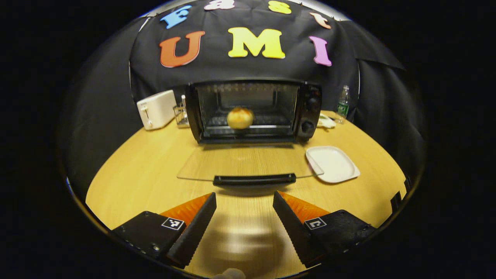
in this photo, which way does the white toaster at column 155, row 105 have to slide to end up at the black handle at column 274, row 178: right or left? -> Right
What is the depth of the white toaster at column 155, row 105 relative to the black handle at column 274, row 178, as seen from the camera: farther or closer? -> Farther
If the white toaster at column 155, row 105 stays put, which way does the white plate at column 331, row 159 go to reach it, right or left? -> Left
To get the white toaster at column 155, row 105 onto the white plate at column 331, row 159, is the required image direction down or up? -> Down
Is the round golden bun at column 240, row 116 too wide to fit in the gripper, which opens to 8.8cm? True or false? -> False
